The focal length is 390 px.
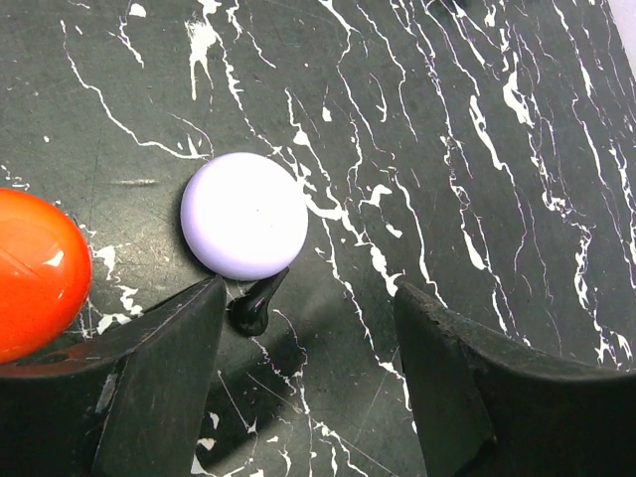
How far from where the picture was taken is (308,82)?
189mm

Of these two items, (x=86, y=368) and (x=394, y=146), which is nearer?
(x=86, y=368)

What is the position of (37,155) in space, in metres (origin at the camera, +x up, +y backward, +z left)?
(0.028, -0.128, 0.091)

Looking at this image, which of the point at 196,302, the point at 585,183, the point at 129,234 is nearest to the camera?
the point at 196,302

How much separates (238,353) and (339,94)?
5.26 inches

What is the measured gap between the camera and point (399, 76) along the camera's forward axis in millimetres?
223

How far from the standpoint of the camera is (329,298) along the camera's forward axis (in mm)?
178

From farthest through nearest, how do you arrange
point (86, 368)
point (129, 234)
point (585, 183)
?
point (585, 183) > point (129, 234) > point (86, 368)

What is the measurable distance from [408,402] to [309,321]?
0.231 feet

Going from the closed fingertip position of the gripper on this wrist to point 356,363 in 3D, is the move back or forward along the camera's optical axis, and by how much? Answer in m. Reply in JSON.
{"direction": "forward", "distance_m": 0.031}

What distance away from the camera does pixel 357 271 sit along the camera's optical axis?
0.617 feet

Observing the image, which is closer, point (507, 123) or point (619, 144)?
point (507, 123)

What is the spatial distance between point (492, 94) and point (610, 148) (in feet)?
0.57

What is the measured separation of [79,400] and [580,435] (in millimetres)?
71

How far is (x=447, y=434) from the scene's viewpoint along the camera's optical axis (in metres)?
0.09

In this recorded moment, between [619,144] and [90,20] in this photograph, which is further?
[619,144]

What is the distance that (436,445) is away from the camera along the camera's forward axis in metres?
0.10

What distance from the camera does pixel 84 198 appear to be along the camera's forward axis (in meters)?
0.13

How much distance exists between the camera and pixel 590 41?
364 millimetres

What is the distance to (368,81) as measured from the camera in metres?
0.21

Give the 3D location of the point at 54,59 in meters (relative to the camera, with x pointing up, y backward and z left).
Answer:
(0.064, -0.134, 0.090)

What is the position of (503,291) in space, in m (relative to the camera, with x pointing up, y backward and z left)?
(-0.032, -0.243, -0.121)

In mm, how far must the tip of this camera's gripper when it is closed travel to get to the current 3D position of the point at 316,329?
31

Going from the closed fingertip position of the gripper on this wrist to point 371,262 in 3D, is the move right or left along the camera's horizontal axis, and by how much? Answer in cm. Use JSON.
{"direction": "right", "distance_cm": 3.2}

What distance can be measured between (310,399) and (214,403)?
4.2 cm

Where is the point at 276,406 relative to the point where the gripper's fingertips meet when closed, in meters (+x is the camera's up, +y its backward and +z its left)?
(-0.049, -0.009, 0.012)
